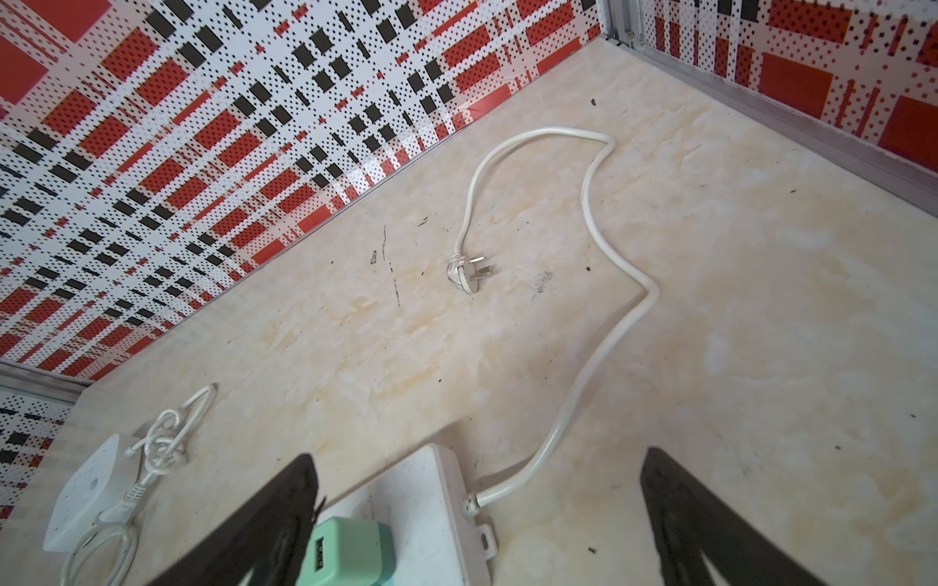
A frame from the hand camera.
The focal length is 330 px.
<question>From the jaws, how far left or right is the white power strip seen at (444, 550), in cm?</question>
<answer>left: 1.6 cm</answer>
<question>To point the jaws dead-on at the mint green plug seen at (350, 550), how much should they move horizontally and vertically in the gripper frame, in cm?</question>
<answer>left: 6.2 cm, down: 9.4 cm</answer>
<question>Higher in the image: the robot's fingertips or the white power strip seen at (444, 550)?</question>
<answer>the robot's fingertips</answer>
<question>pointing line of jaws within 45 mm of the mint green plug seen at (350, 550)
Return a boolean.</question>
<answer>false</answer>
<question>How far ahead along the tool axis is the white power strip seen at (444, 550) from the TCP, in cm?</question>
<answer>3.7 cm</answer>
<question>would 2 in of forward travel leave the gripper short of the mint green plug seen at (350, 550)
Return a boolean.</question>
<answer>false</answer>
